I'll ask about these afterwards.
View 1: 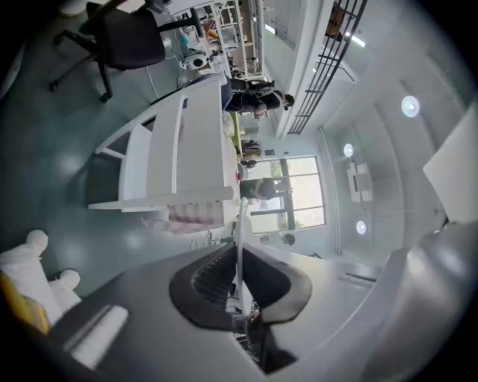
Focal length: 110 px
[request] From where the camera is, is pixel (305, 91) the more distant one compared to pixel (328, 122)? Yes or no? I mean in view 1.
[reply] No
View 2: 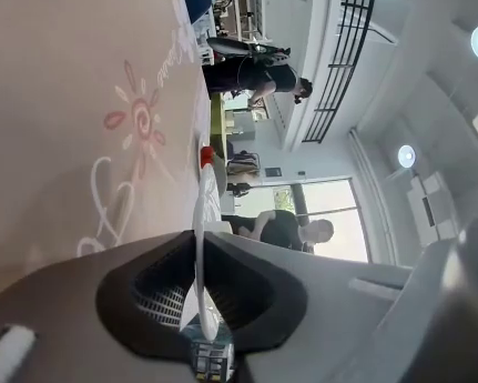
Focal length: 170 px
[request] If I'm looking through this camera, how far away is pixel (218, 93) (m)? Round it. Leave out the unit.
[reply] 1.6
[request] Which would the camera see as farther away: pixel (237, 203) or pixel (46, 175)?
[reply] pixel (237, 203)
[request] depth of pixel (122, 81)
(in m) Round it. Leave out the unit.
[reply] 0.1
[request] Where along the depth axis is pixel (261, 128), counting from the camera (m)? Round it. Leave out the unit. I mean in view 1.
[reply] 5.2
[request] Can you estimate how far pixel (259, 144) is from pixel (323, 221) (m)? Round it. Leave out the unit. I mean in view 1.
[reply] 4.9
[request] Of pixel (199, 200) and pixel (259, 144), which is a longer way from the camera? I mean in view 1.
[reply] pixel (259, 144)
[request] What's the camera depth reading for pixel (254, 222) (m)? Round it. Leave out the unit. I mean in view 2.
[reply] 1.4
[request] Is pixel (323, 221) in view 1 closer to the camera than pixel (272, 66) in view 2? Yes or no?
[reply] No
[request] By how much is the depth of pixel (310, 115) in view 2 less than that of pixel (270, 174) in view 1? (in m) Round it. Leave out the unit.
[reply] 1.4
